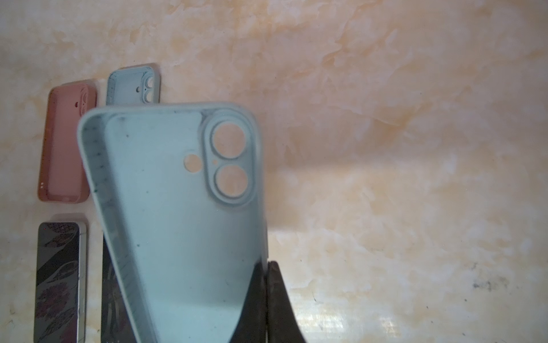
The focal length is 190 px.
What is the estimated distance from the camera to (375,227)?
0.614ft

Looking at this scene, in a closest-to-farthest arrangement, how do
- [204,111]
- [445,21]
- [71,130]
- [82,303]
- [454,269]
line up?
[204,111] < [454,269] < [445,21] < [82,303] < [71,130]

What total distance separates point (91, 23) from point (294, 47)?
0.303 meters

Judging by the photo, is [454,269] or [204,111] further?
[454,269]

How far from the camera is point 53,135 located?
0.270 metres

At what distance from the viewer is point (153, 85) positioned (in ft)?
0.794

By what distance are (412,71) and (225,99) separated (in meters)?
0.201

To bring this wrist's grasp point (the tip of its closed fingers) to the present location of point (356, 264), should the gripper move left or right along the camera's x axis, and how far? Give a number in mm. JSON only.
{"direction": "right", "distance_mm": 89}

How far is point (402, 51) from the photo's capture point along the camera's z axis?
0.198m

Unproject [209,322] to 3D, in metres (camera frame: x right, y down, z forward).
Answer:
(-0.032, 0.084, 0.108)

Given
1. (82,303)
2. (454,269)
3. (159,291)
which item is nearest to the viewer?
(159,291)

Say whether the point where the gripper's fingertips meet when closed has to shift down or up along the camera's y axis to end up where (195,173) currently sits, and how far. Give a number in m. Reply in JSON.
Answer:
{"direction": "up", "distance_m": 0.046}

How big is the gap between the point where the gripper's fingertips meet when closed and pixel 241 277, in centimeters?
1.2

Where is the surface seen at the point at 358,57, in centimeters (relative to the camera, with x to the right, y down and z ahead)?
(9.9, -10.6, 20.5)

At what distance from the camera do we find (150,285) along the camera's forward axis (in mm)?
103

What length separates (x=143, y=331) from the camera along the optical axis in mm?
109

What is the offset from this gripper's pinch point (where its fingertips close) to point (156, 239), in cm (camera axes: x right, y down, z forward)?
(-5.4, -1.5, 0.1)

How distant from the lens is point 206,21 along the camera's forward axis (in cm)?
24.4

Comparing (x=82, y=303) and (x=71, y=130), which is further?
(x=71, y=130)

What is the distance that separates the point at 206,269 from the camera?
0.098 meters

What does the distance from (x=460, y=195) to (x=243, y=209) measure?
0.210 meters

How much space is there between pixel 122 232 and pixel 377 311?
21.9 cm

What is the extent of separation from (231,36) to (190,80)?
0.235 ft

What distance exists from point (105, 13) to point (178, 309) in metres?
0.375

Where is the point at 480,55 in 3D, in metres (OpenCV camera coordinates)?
(0.206, -0.096, 0.184)

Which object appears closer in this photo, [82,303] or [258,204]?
[258,204]

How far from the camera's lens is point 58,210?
10.22 inches
